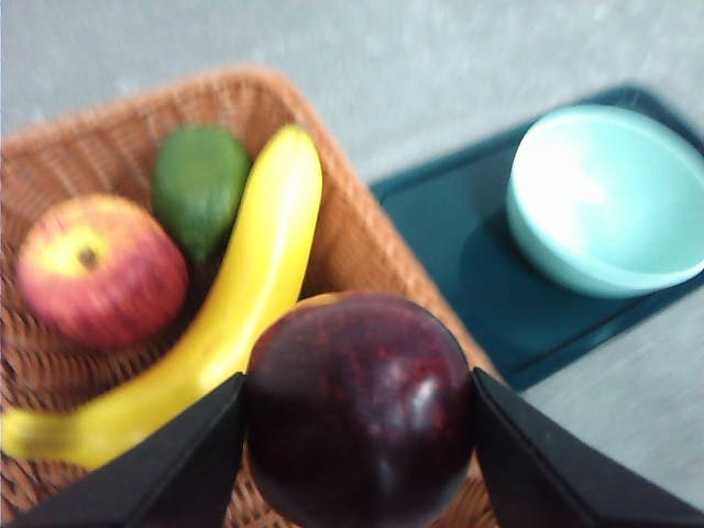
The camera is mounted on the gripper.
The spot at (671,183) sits 32.4 centimeters from the camera.
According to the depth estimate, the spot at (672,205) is 32.2 centimeters from the camera.
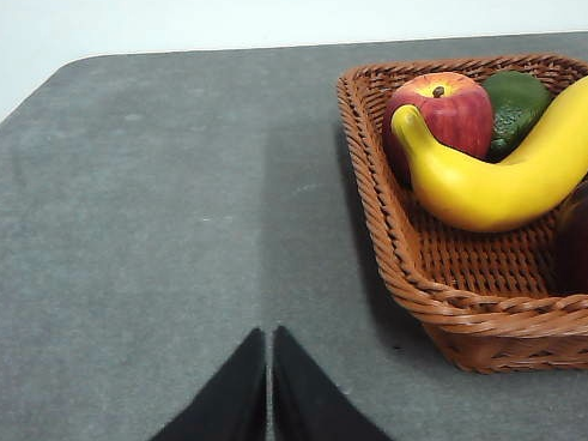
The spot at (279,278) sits 31.9 centimeters from the camera.
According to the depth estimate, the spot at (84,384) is 25.8 centimeters from the camera.
